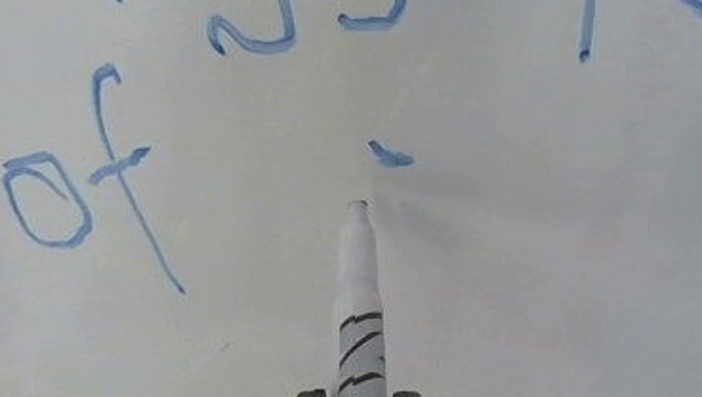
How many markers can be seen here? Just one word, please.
One
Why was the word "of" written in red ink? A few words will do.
It's blue, not red.
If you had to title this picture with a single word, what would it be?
Whiteboard
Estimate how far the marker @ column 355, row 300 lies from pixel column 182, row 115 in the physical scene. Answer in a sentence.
Measured in 3D, the distance from pixel column 182, row 115 to the marker @ column 355, row 300 is 2.7 inches.
